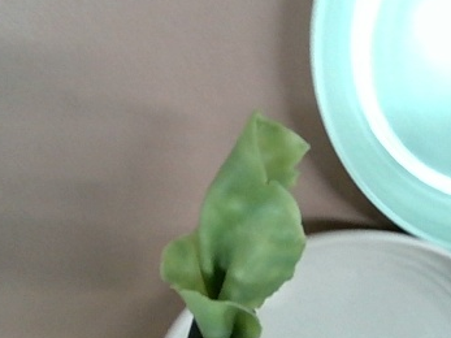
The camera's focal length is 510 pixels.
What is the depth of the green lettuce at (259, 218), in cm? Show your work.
Physical span ≈ 5.9 cm
Endpoints: (195, 319), (307, 144)
Apparent span = √((307 - 195)² + (319 - 144)²) = 208 px
Depth = focal length × physical span / apparent span = 510 × 5.9 / 208 = 14.5 cm
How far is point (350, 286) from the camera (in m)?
0.25
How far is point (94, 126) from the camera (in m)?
0.23
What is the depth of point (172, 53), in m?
0.23
